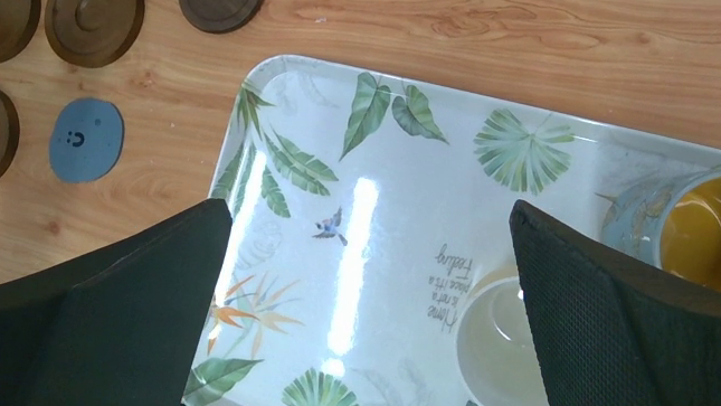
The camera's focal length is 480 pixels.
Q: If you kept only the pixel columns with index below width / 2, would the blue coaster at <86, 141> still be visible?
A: Yes.
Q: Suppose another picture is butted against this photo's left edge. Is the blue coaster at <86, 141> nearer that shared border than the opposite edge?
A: Yes.
